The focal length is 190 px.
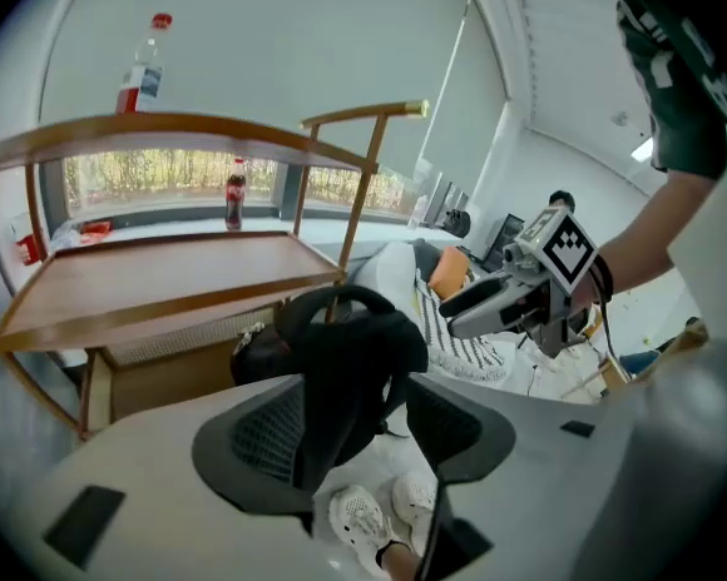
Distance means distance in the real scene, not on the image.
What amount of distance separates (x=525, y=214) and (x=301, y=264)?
439.1cm

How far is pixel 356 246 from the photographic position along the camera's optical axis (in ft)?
3.03

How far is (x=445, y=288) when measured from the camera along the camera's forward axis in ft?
3.58

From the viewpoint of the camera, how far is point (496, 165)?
219.3 cm

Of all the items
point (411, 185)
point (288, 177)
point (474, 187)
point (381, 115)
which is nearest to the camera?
point (381, 115)

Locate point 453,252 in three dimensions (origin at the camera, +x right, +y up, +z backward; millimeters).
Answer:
(590, 249, -1174)

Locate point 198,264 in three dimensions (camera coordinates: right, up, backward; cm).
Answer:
(-32.2, 4.9, -29.8)

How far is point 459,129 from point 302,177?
177.4 centimetres

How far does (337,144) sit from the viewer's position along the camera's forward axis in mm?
724

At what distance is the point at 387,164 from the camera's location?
100.5 cm

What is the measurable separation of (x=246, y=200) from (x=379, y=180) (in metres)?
0.95

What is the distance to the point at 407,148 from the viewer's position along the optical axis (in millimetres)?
1036

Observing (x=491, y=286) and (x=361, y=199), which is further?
(x=361, y=199)

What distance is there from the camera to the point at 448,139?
4.183 feet

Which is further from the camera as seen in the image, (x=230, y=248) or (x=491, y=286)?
(x=230, y=248)

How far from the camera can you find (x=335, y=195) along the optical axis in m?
1.10

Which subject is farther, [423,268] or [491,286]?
[423,268]

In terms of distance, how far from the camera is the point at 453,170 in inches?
64.64

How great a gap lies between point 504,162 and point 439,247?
2.06 meters

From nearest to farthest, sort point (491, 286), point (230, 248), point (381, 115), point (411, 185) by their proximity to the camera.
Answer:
point (491, 286) → point (381, 115) → point (230, 248) → point (411, 185)

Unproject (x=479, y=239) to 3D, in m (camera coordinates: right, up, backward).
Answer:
(2.459, 1.060, -3.606)

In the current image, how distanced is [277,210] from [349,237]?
61.6 centimetres

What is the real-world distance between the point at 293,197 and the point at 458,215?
2.42 meters
